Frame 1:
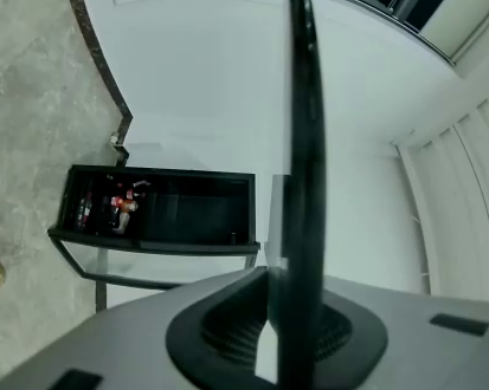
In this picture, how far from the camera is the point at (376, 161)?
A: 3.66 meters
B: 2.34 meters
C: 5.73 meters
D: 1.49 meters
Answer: D
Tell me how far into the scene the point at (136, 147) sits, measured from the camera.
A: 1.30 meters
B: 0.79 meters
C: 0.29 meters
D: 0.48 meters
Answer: A
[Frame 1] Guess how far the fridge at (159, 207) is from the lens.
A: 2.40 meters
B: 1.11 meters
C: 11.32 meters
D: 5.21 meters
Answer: B
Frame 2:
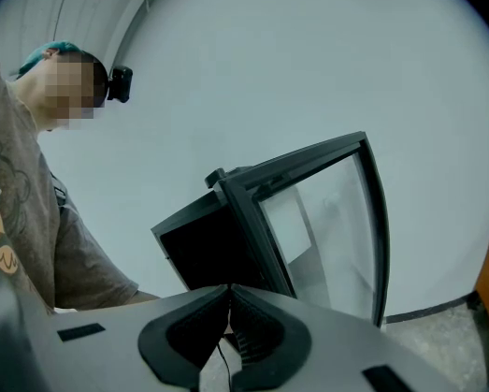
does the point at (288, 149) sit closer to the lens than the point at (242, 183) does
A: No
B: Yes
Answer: A
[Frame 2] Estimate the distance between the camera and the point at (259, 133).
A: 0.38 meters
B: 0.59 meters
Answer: B
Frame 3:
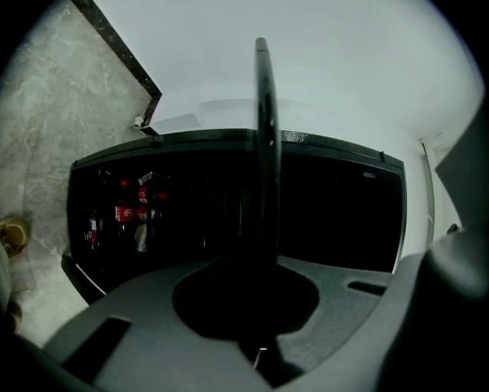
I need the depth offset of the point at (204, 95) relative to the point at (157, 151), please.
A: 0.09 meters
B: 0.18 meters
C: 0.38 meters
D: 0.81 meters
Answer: C
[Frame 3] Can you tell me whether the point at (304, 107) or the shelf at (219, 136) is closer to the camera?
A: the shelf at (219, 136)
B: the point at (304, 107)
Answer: A
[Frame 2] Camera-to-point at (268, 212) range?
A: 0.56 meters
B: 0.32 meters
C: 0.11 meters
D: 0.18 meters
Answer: D
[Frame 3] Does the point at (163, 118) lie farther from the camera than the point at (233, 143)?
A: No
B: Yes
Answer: B
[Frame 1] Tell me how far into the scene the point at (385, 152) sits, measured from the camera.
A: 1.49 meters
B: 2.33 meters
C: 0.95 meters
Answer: A
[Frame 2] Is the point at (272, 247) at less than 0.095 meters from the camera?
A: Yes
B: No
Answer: B
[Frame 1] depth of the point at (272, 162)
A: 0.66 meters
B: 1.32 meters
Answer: B
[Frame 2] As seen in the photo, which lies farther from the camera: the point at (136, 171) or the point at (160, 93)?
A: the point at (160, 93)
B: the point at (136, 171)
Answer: B
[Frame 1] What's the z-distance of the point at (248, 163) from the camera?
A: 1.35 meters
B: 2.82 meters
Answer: A
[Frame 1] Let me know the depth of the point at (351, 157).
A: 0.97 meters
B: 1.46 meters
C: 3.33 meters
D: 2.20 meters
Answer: B
